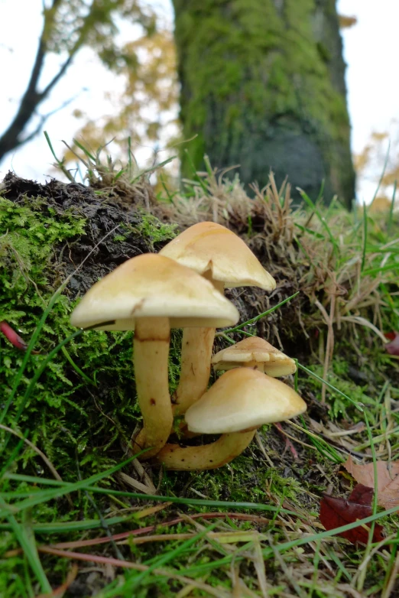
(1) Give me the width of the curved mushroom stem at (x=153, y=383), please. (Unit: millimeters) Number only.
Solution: 12
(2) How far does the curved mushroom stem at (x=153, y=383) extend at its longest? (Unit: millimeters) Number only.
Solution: 50
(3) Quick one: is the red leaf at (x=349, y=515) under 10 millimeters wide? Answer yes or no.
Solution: no
